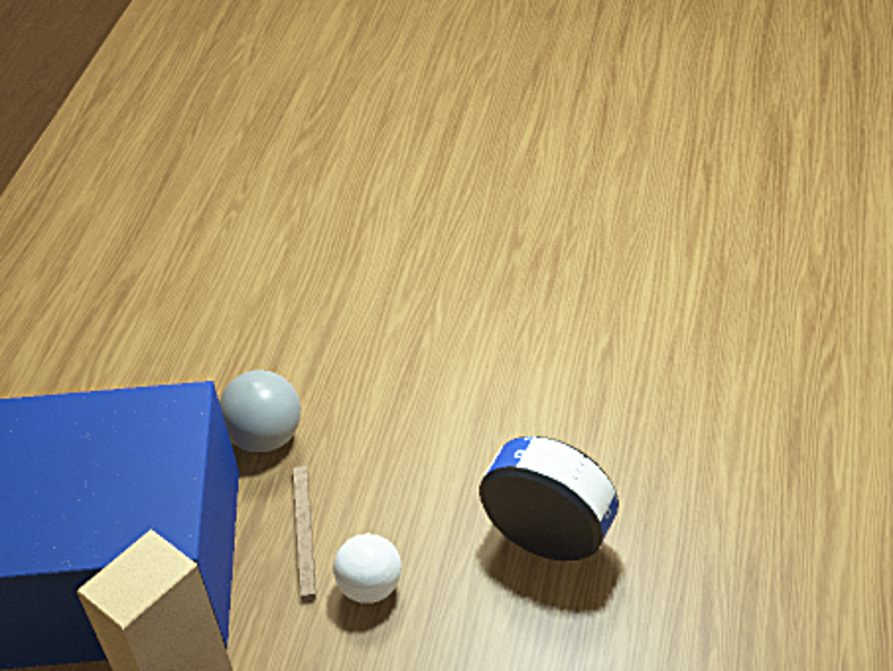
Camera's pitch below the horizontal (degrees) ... 45°
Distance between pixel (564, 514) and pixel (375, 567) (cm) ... 12.1 cm
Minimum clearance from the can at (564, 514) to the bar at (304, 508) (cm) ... 11.5 cm
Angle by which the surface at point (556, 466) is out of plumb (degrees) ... 79°
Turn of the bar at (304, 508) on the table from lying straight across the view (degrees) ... 83°
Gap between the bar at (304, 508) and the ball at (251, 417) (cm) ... 1.8 cm
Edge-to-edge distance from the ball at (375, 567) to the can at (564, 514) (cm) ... 6.1 cm
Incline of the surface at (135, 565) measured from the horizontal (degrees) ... 0°
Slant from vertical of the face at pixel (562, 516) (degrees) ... 0°
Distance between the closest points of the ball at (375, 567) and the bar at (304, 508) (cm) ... 1.7 cm
